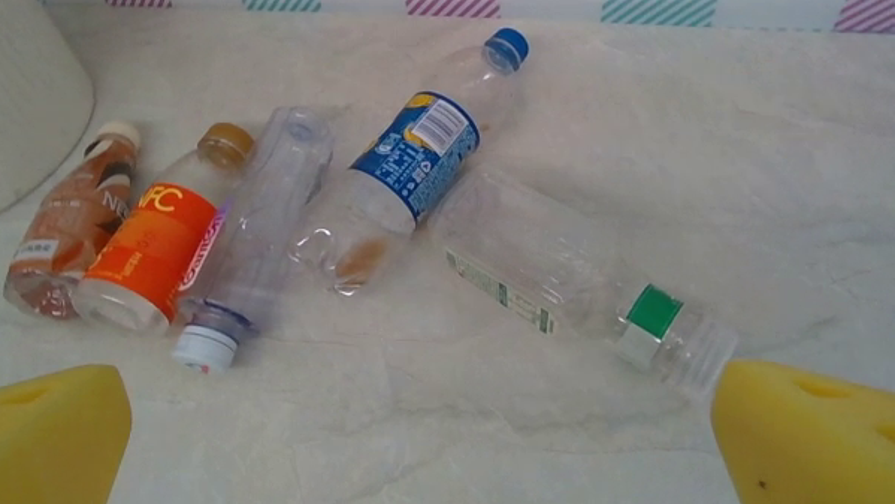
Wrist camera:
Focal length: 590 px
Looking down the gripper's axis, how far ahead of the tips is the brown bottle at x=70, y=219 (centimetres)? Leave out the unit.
25.5
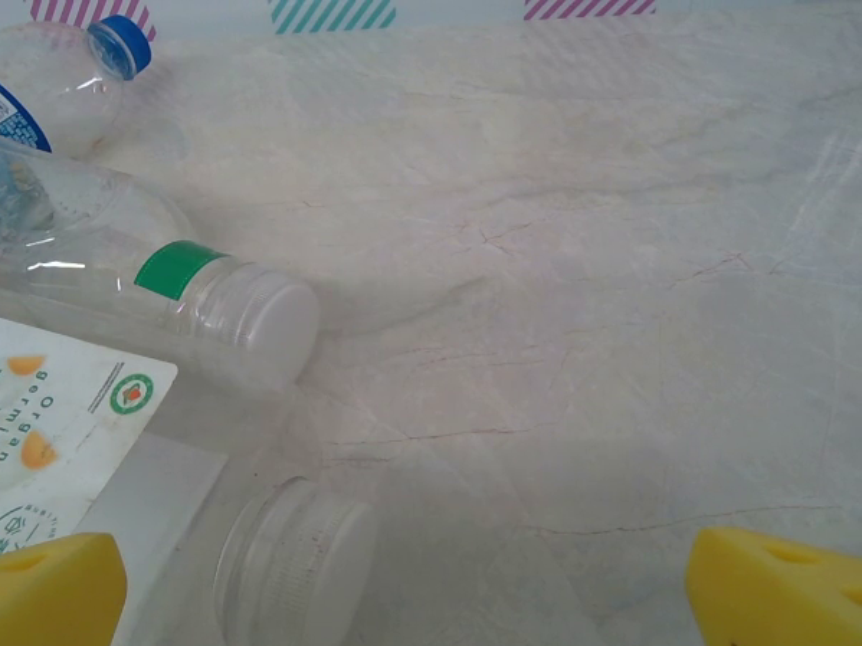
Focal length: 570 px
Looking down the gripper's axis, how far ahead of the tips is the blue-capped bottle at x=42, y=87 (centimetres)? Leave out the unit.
25.1
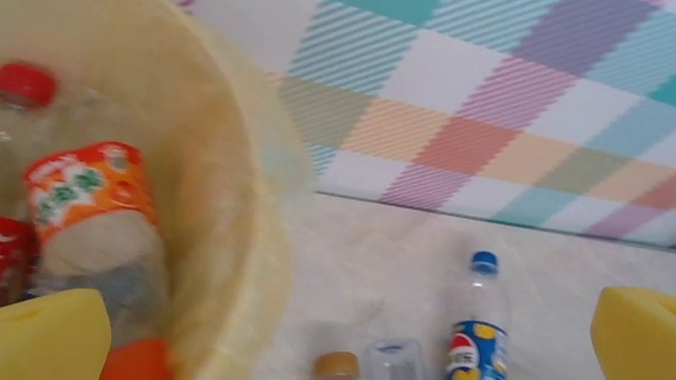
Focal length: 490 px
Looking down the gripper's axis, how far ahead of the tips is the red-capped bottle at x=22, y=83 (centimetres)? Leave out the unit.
18.1
